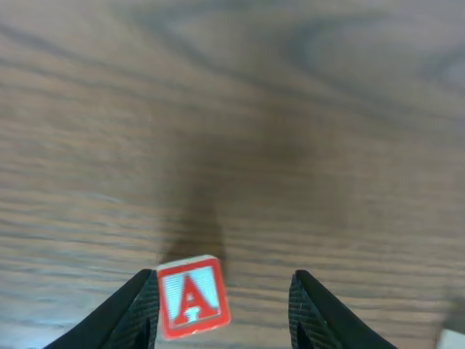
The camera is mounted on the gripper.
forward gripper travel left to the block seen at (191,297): 2.6 cm
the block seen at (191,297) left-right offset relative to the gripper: left 1.2 cm
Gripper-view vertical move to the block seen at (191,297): down
